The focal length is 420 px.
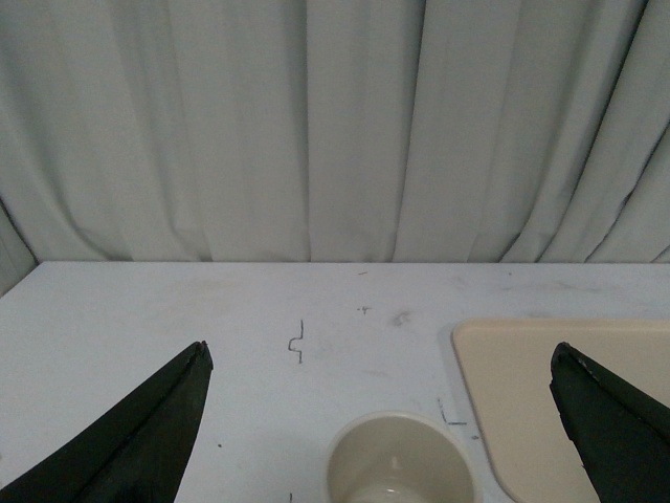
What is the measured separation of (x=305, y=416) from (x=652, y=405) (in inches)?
13.73

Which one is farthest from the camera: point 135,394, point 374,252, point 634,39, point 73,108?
point 374,252

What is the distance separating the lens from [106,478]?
0.06m

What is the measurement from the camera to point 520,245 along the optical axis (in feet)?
1.99

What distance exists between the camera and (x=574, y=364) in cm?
9.1

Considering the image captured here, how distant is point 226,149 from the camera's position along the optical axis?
19.55 inches

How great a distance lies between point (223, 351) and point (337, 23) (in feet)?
1.20

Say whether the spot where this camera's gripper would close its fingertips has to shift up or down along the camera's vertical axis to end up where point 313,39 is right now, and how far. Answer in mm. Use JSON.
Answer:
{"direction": "up", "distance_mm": 245}

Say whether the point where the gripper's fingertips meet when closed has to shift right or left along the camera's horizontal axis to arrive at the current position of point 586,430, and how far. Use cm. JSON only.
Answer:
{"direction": "right", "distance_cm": 4.4}

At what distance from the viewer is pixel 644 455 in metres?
0.07

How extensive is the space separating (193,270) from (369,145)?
1.022 feet

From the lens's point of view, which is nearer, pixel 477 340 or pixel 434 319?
pixel 477 340

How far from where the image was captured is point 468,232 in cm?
58.1

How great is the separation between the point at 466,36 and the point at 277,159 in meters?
0.25

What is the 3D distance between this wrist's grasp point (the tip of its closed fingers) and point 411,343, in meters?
0.40

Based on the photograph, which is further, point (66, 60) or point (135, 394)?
point (66, 60)

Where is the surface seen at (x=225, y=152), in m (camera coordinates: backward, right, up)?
(-0.498, -0.130, 0.125)

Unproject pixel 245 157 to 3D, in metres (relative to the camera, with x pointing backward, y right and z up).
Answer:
(-0.505, -0.108, 0.121)

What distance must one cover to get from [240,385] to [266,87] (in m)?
0.32

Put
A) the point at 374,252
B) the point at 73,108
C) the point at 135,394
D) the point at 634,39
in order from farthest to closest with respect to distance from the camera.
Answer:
the point at 374,252, the point at 73,108, the point at 634,39, the point at 135,394

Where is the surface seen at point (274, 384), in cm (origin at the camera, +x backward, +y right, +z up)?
(-42.6, -6.1, -12.9)

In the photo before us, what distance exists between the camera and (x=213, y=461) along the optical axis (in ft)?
1.15

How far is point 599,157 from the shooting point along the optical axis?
19.90 inches

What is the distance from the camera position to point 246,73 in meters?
0.45

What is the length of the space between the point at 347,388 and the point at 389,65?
34.0cm

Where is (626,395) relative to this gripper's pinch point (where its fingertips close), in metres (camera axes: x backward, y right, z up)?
(0.022, 0.047, -0.005)

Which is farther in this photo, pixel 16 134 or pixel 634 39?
pixel 16 134
